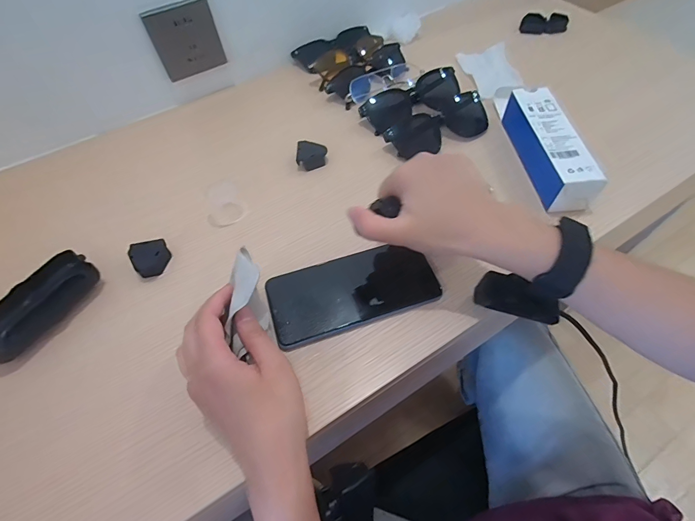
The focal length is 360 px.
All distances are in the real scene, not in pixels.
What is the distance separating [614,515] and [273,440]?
1.289 feet

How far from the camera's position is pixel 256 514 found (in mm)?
247

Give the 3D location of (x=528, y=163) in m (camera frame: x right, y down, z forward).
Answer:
(0.216, -0.115, 0.427)

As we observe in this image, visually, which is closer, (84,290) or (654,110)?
(84,290)

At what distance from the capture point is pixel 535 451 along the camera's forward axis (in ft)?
1.630

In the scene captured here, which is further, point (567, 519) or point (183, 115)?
point (183, 115)

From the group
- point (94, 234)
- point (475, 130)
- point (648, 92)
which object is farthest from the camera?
point (648, 92)

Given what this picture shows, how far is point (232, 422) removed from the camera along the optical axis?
0.791 feet

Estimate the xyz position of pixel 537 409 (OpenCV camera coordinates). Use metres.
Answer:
(0.273, 0.214, 0.513)

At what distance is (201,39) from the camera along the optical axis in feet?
1.575

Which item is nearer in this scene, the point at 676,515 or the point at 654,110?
the point at 676,515

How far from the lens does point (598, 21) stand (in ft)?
1.885

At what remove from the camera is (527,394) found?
0.529 m

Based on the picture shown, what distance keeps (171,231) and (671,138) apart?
2.472 ft

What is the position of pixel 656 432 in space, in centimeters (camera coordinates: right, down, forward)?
(80.4, 44.7, 93.3)

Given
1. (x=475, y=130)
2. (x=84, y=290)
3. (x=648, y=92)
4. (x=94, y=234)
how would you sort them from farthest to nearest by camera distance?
1. (x=648, y=92)
2. (x=475, y=130)
3. (x=94, y=234)
4. (x=84, y=290)

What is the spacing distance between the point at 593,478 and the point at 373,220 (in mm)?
463

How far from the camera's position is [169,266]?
0.381 metres

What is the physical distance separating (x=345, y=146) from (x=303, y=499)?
382 millimetres

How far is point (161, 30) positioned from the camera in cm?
45.2

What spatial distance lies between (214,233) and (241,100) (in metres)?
0.308

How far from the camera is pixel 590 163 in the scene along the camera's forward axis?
1.216ft

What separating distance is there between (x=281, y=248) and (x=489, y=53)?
1.519 ft
